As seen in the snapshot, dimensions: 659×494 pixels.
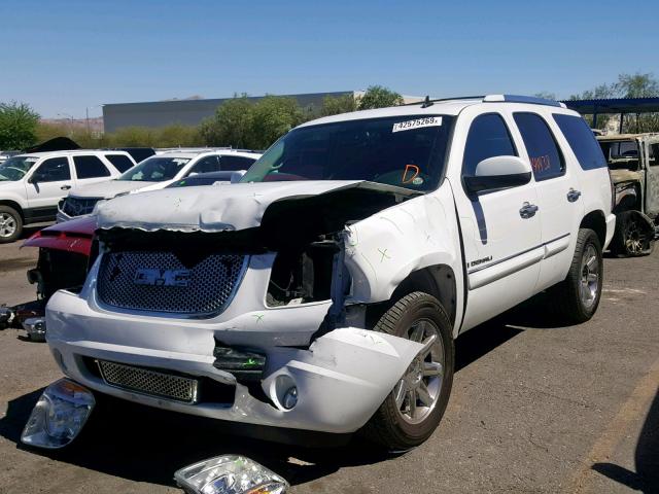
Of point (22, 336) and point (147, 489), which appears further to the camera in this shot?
point (22, 336)

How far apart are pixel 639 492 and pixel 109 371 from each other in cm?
271

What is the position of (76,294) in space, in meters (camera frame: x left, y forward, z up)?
(1.41, 3.99, -0.27)

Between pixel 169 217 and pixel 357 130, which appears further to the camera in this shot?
pixel 357 130

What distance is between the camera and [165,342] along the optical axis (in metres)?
3.43

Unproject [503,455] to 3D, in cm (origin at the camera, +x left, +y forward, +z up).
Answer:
(-94, 386, -113)

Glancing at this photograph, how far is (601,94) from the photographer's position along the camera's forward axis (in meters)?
45.7

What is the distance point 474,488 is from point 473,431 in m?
0.69

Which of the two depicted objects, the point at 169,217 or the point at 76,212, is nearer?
the point at 169,217

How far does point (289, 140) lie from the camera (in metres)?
5.61

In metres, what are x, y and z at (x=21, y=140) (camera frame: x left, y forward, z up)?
(18.16, 42.00, 6.27)

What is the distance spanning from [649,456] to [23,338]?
5.09 meters

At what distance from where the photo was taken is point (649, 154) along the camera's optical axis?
37.5ft

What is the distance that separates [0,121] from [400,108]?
41.2 meters

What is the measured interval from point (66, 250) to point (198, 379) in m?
2.94

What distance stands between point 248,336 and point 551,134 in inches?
149

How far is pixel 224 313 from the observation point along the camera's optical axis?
11.2ft

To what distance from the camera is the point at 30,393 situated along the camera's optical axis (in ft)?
16.5

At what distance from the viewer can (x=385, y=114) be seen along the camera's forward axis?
17.1ft

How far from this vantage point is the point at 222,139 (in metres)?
51.4

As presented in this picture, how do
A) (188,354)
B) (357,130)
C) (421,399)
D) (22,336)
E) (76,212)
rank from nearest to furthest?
(188,354), (421,399), (357,130), (22,336), (76,212)

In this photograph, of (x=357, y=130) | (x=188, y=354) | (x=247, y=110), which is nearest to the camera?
(x=188, y=354)

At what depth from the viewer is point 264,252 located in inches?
138
